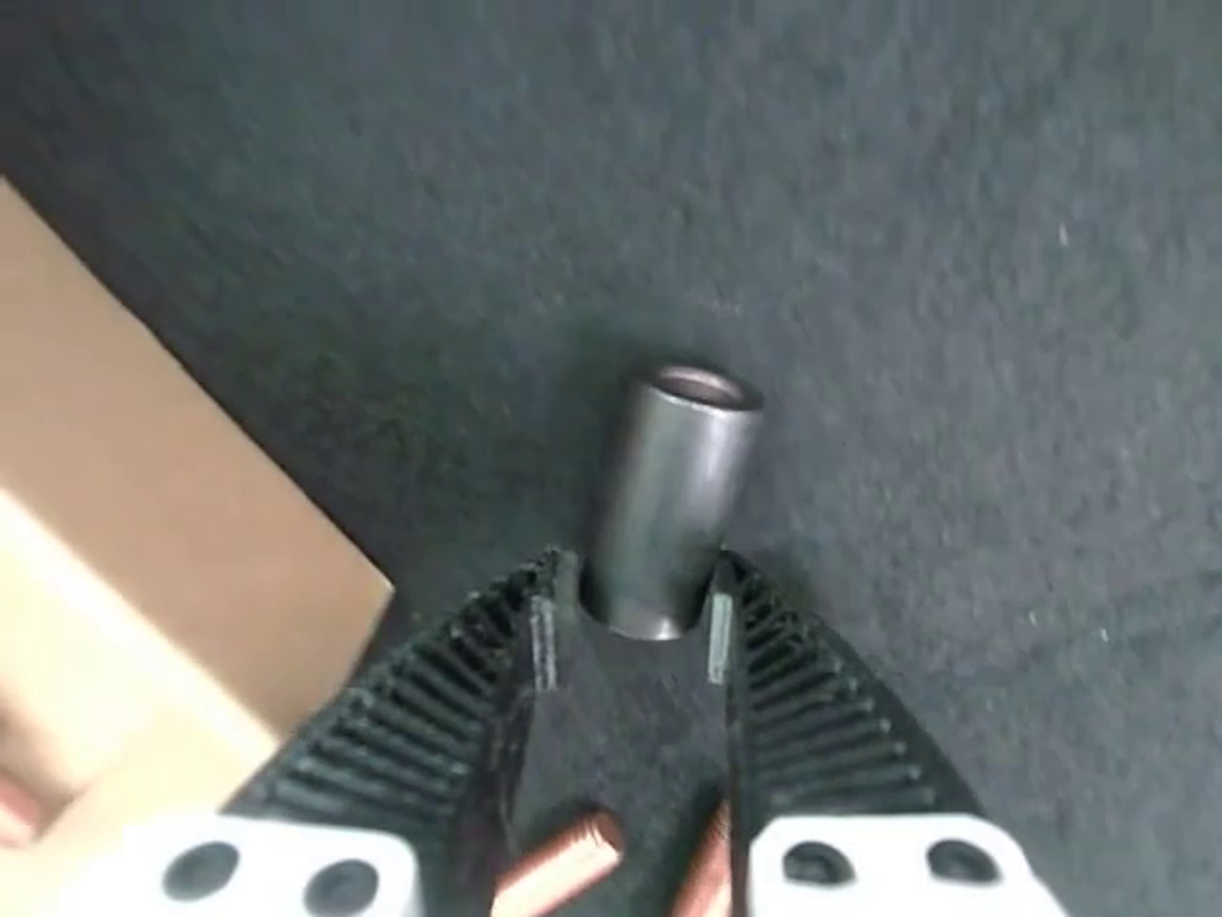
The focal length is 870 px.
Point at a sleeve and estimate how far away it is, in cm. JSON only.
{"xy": [671, 478], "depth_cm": 12.2}
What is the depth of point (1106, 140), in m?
0.116
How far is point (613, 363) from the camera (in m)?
0.140
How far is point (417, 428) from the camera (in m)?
0.150
